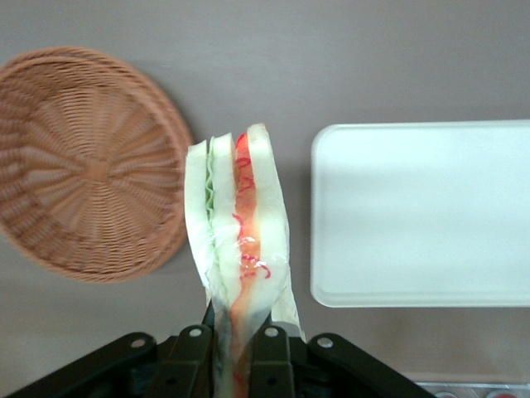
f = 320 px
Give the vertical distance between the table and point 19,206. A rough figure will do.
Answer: Its height is 3cm.
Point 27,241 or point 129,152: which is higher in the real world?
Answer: Point 27,241 is higher.
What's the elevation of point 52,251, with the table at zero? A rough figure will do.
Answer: It's 4cm up.
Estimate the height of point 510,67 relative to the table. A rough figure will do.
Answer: Its height is 0cm.
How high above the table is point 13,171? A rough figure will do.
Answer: Its height is 2cm.
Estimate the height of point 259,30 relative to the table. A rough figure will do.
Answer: Its height is 0cm.
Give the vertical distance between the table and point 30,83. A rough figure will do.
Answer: It's 4cm up.
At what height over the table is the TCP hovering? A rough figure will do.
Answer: I'd estimate 29cm.
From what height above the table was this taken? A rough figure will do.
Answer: It's 43cm up.
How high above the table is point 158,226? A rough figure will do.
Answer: It's 2cm up.
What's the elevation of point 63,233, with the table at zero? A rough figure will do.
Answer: It's 2cm up.
